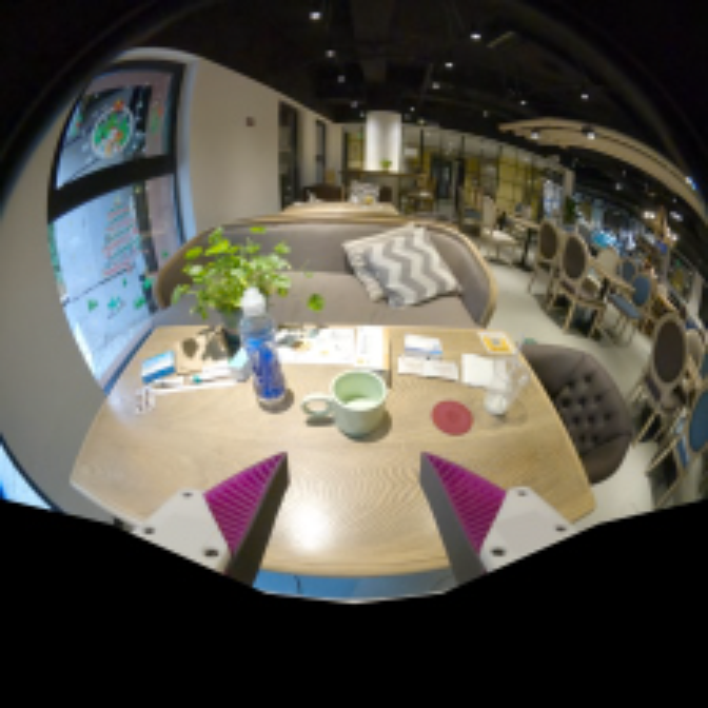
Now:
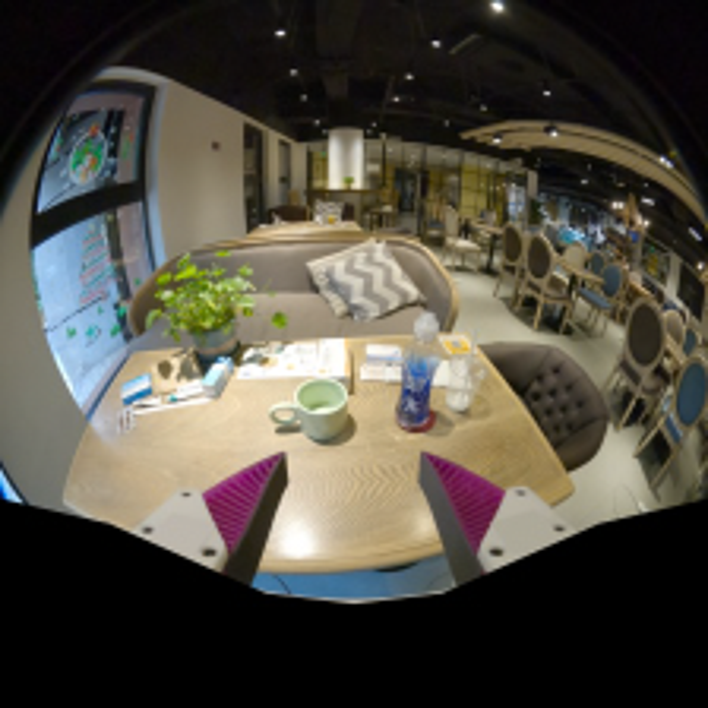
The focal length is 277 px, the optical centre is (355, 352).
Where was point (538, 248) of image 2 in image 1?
[574, 248]
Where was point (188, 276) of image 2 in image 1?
[219, 251]
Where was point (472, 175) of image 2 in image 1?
[510, 168]
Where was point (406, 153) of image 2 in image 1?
[444, 140]
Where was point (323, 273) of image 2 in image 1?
[360, 254]
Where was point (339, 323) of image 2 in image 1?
[374, 308]
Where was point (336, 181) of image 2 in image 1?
[373, 163]
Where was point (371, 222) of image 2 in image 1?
[407, 206]
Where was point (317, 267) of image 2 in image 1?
[354, 248]
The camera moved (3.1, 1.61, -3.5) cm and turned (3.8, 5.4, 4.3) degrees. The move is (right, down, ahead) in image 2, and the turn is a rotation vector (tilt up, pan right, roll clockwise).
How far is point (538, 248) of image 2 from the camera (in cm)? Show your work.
In image 1: (574, 248)
Lens distortion: too large to triangulate
Estimated depth ≈ 207.2 cm
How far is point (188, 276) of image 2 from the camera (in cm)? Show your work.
In image 1: (219, 251)
Lens distortion: too large to triangulate
Estimated depth ≈ 54.4 cm
